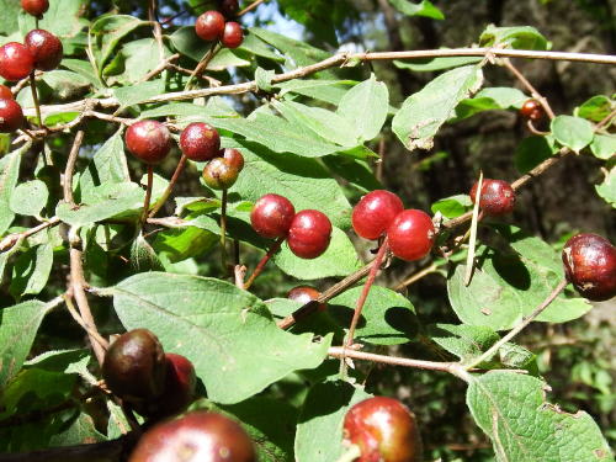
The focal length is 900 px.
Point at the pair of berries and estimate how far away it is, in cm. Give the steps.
Location: (148, 375)
Opposite edges: (110, 346), (187, 404)
Span in the image = sqrt((187 - 110)^2 + (404 - 346)^2) = 96 px
Actual span: about 1.2 cm
Depth = focal length * actual span / span in the image = 900 * 1.2 / 96 = 11.2 cm
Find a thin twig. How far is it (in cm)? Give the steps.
Location: (519, 327)
Opposite edges: (467, 368), (567, 283)
Span in the image = sqrt((567 - 467)^2 + (368 - 283)^2) = 131 px
Actual span: about 2.0 cm
Depth = focal length * actual span / span in the image = 900 * 2.0 / 131 = 13.7 cm
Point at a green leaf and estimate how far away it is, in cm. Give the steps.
Location: (216, 332)
Opposite edges: (115, 287), (314, 366)
Span in the image = sqrt((314 - 115)^2 + (366 - 287)^2) = 214 px
Actual span: about 3.2 cm
Depth = focal length * actual span / span in the image = 900 * 3.2 / 214 = 13.5 cm
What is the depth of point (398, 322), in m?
0.16
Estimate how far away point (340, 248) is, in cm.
17.0
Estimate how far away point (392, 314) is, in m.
0.16
